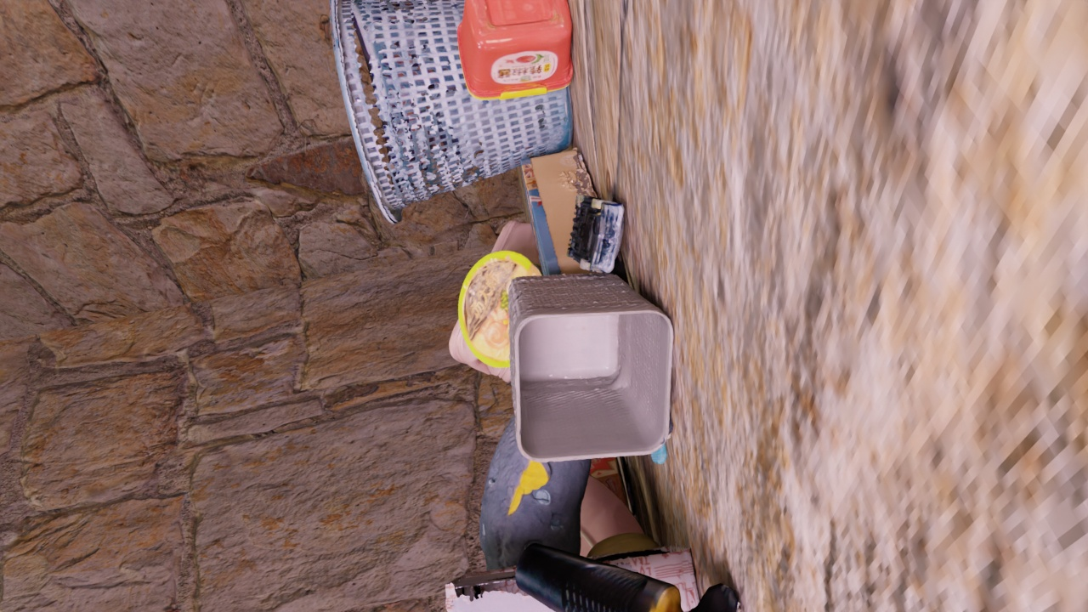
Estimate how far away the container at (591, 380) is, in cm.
49.5
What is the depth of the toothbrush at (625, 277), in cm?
55.3
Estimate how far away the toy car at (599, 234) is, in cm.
54.3
